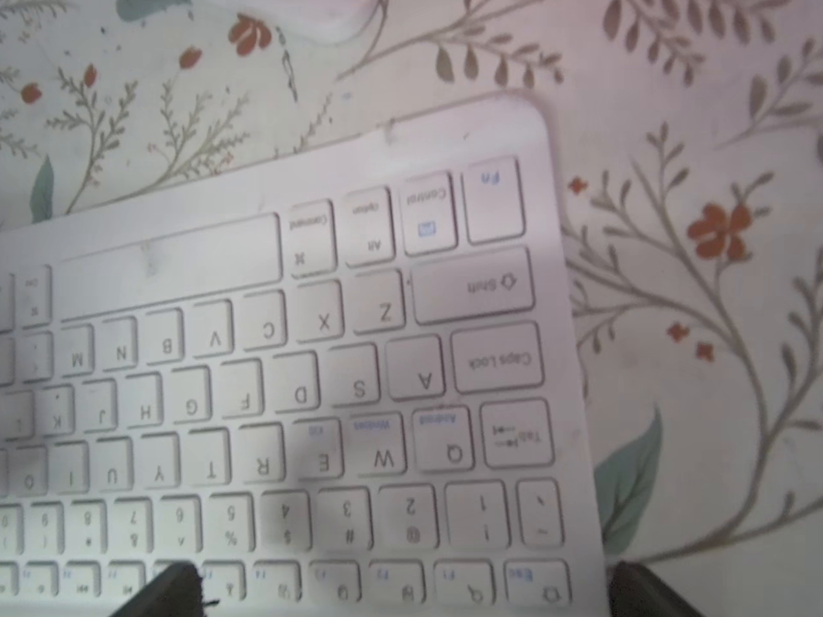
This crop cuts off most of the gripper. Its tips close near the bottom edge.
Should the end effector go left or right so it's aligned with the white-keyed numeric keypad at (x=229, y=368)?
That's left.
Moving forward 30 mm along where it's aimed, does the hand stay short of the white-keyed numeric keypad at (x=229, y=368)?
Yes.
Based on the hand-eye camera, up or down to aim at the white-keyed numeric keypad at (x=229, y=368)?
That's a move up.
